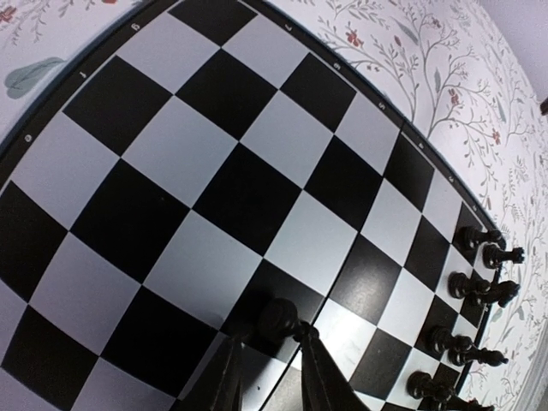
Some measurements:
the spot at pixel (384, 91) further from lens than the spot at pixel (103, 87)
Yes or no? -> yes
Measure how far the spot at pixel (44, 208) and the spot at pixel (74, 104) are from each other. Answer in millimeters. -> approx. 40 mm
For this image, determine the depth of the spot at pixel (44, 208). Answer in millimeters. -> approx. 80 mm
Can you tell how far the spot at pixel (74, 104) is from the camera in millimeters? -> approx. 88 mm
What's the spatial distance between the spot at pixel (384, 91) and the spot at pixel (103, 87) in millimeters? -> approx. 158 mm
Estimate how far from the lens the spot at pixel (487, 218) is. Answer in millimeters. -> approx. 169 mm
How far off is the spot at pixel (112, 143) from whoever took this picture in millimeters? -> approx. 92 mm
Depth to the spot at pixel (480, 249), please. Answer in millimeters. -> approx. 160 mm
